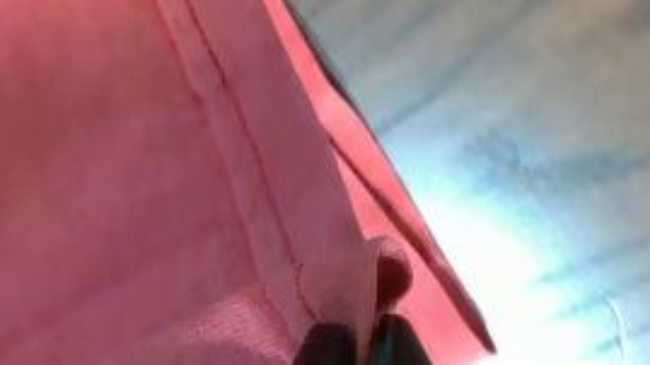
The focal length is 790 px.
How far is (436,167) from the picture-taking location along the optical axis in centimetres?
20.9

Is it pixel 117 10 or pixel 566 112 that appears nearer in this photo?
pixel 117 10

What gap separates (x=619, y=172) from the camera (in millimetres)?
213

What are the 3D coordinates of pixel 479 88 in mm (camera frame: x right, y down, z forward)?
(40, -25, 200)

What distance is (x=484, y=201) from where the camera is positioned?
214 mm

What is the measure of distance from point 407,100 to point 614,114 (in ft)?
0.186

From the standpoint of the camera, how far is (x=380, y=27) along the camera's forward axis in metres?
0.192

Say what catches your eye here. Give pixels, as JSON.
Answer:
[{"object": "double-stitched hem", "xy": [204, 78]}]

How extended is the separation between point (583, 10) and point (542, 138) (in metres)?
0.036

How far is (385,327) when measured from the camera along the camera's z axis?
0.299ft

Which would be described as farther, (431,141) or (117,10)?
(431,141)

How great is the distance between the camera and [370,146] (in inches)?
8.04

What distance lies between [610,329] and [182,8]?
15.4cm

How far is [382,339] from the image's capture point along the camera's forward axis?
0.088m

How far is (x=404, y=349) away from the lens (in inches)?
3.36

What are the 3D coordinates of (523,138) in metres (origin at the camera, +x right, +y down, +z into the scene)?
(0.053, -0.012, 0.207)
